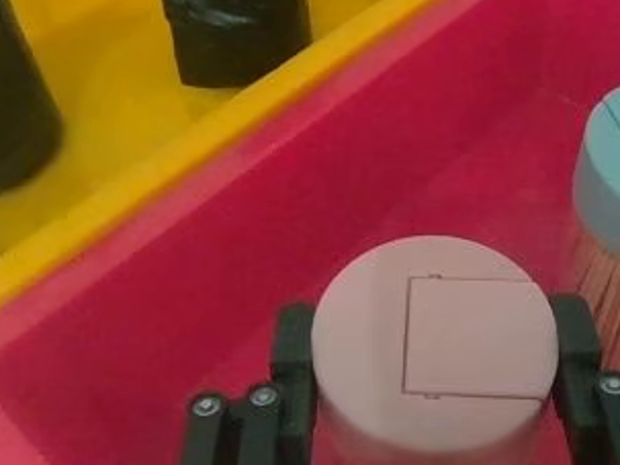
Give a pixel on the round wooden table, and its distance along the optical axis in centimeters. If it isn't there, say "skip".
skip
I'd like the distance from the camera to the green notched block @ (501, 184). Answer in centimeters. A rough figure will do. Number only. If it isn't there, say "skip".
skip
